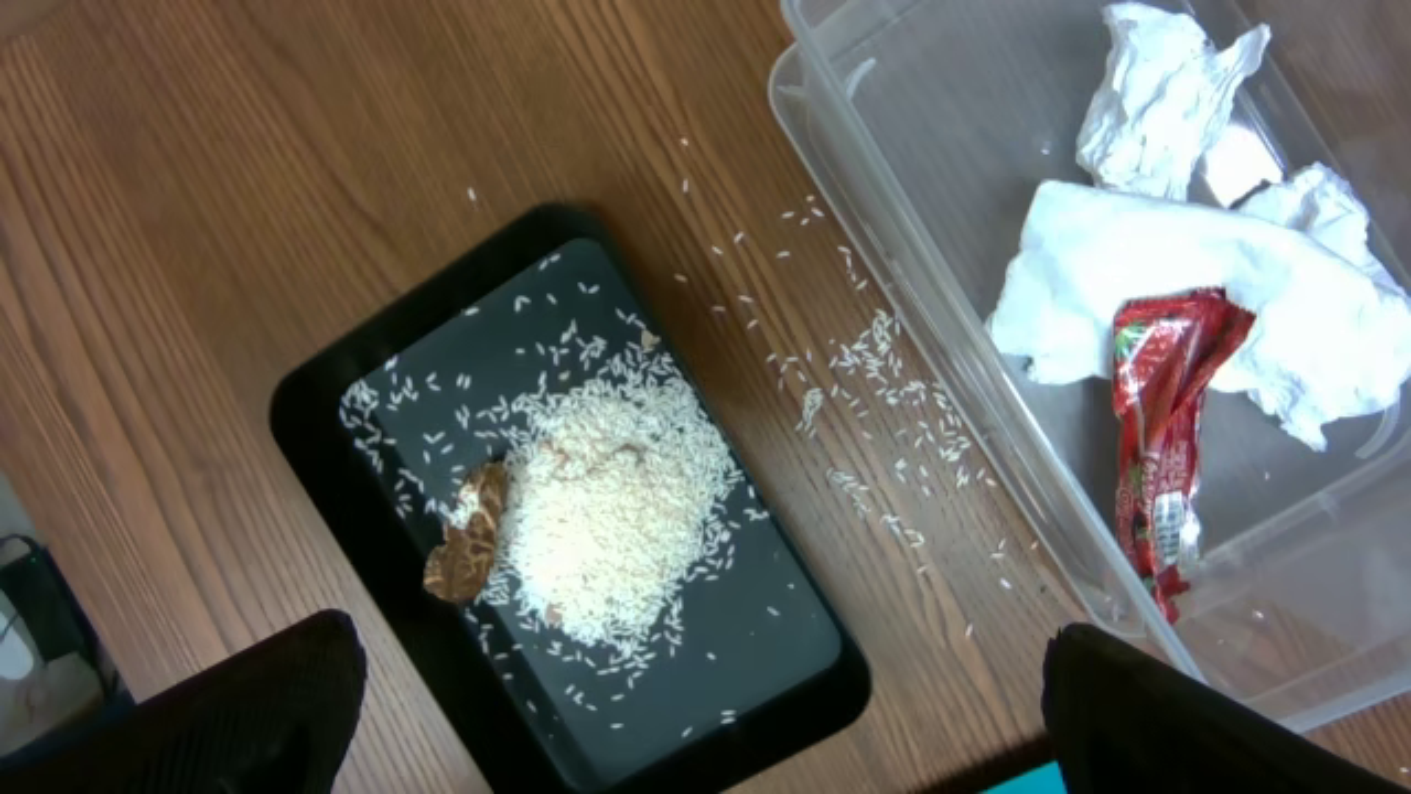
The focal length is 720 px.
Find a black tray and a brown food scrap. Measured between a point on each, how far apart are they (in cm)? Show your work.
Black tray: at (766, 662), depth ≈ 36.0 cm
Brown food scrap: at (464, 559), depth ≈ 34.8 cm
Offset in the image plane ≈ 15.8 cm
Depth offset = 36.0 − 34.8 = 1.2 cm
Total distance = √(offset in the image plane² + depth offset²) = √(15.8² + 1.2²) = 15.8 cm
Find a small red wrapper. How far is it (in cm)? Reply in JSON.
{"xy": [1178, 334], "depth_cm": 29.5}
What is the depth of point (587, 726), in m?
0.373
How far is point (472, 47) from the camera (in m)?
0.352
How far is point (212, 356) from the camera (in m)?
0.378
